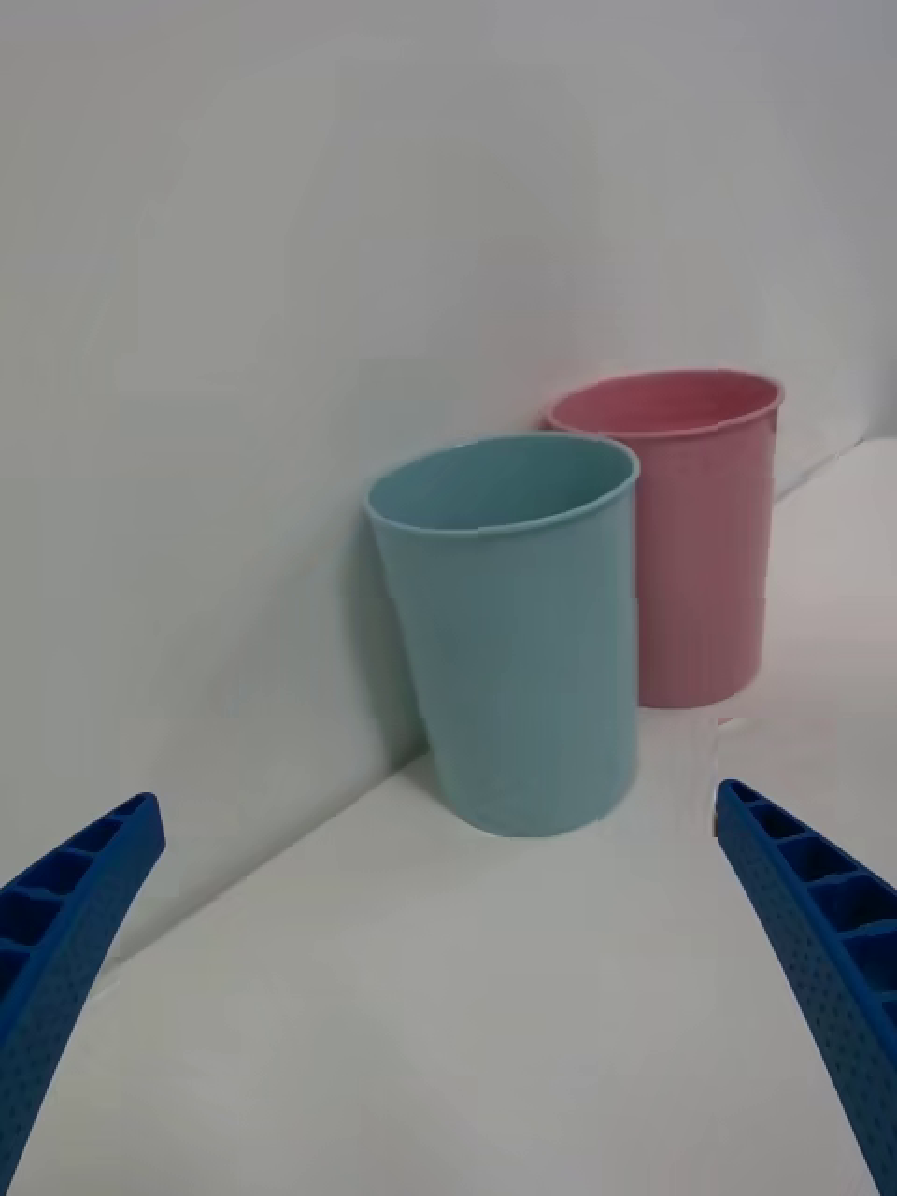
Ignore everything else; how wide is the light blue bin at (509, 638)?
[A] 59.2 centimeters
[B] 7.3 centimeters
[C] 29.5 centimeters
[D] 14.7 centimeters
D
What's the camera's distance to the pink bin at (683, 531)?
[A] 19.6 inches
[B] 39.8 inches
A
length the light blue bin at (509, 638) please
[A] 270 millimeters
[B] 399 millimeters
A
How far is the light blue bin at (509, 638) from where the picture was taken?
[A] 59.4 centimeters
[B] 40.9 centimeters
B
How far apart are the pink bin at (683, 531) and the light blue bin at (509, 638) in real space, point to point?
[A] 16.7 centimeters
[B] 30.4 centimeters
A
